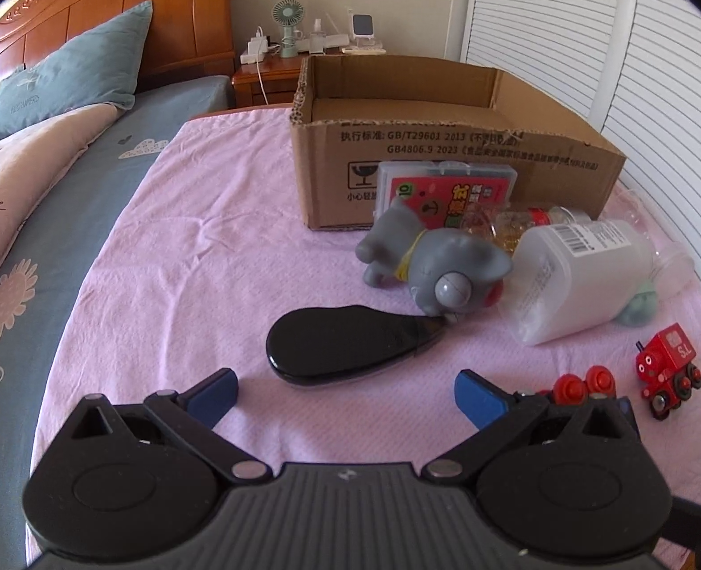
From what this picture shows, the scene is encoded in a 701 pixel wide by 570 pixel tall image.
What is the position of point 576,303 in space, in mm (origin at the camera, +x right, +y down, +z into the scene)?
(107, 8, 131)

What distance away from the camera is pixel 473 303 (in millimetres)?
148

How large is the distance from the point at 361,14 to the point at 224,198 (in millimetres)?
933

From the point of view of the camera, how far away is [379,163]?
17.4cm

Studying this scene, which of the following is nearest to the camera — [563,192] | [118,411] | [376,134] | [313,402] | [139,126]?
[118,411]

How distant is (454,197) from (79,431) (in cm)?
20.7

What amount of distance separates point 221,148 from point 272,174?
87 millimetres

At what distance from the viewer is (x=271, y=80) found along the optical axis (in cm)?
74.0

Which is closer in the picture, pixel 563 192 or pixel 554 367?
pixel 554 367

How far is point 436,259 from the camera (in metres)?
0.144

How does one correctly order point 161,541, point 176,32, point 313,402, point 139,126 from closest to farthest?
point 161,541
point 313,402
point 139,126
point 176,32

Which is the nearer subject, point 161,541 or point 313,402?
point 161,541

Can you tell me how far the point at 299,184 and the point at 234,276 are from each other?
68 mm

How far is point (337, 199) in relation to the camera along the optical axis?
197 mm

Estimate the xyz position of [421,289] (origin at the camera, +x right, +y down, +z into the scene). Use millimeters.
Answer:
(33, 2, 152)

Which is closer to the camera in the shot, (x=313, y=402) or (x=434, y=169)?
(x=313, y=402)

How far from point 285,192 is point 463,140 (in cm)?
13.9

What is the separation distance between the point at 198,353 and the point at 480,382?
13.5 centimetres

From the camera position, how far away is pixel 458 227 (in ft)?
0.680

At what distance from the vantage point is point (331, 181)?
0.187 m

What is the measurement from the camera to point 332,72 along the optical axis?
33.6 cm

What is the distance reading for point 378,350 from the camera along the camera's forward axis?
0.149 m

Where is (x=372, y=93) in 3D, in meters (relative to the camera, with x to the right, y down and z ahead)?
(0.028, -0.237, 0.362)
